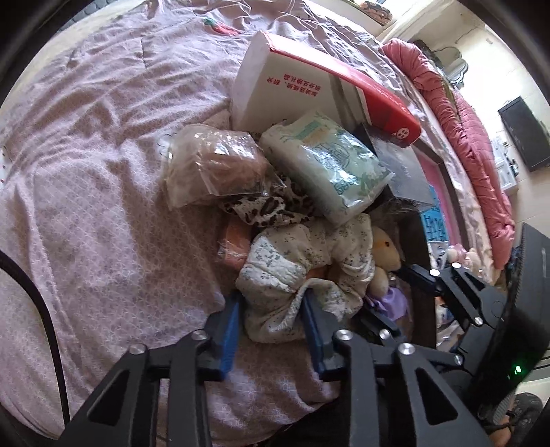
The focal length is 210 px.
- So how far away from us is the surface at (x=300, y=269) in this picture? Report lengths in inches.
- Roughly 4.2 in from the viewpoint.
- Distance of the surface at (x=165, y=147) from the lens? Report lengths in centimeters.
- 12.3 cm or so.
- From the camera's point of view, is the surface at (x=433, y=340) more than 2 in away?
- Yes
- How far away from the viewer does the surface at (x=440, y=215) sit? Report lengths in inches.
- The camera is 10.9 in from the surface at (x=440, y=215).
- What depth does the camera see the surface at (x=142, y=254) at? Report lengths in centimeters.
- About 10.1 cm from the camera.
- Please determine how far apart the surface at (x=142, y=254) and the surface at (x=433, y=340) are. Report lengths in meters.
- 0.263 m or so.
